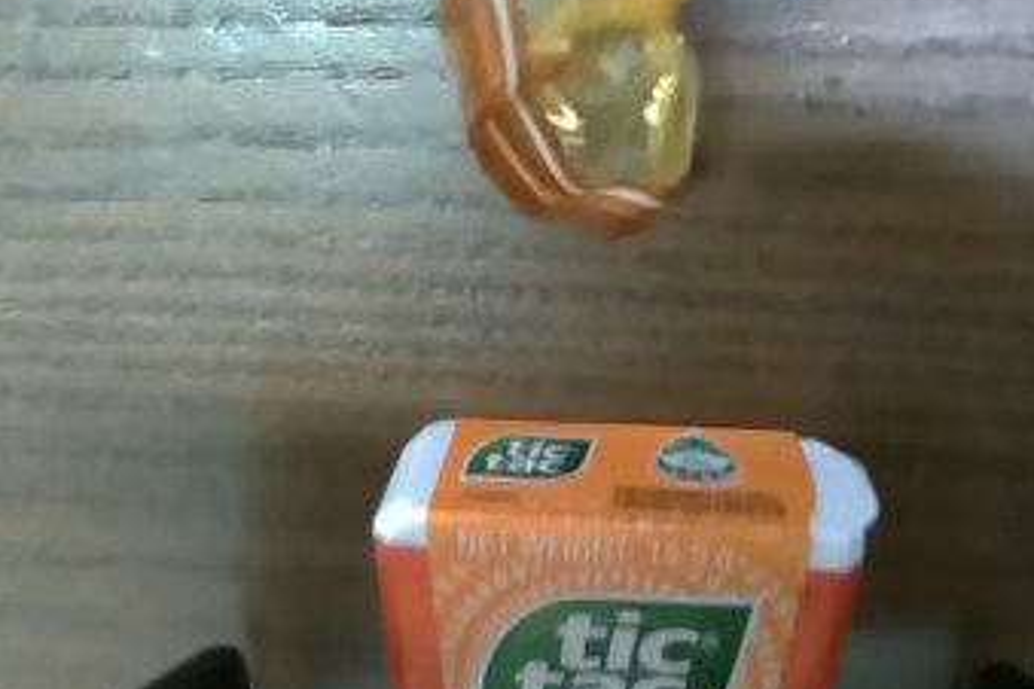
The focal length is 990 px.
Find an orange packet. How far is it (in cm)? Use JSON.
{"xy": [623, 562], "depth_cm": 7.3}
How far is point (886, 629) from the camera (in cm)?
9.4
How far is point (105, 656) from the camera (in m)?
0.10
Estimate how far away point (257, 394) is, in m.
0.09
